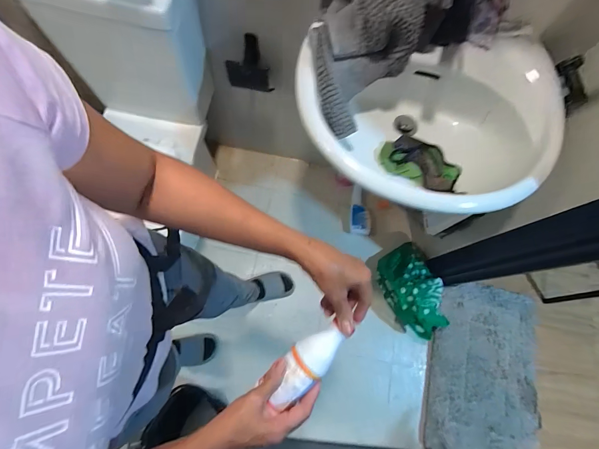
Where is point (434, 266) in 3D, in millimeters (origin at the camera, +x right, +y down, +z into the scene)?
(491, 154, 1141)

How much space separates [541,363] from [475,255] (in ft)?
2.259

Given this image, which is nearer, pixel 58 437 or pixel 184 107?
pixel 58 437

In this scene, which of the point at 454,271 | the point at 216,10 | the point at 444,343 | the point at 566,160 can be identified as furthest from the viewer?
the point at 444,343

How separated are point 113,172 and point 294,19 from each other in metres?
0.932

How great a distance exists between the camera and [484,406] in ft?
3.706

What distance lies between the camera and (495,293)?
124.4 centimetres

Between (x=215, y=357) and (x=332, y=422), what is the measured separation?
0.485 m

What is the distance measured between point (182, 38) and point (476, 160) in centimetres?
81.8

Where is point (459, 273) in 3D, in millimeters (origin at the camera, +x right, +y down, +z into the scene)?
(540, 164, 1058)

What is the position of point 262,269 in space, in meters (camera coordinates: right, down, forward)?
(-0.150, 0.183, 1.271)

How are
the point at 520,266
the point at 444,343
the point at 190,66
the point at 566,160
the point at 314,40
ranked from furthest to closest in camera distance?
1. the point at 444,343
2. the point at 190,66
3. the point at 520,266
4. the point at 566,160
5. the point at 314,40

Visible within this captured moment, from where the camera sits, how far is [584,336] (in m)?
1.257

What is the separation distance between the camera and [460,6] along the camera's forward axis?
557 millimetres

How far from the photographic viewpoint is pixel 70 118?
0.674ft

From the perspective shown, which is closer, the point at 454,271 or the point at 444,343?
the point at 454,271

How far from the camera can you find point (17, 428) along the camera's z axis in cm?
15.3

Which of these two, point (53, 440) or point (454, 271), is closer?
point (53, 440)

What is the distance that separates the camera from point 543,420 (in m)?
1.135

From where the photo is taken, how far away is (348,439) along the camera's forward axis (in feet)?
3.608

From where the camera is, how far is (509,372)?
115.6cm

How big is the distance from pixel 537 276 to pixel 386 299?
2.098 feet

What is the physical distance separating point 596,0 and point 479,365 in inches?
44.09
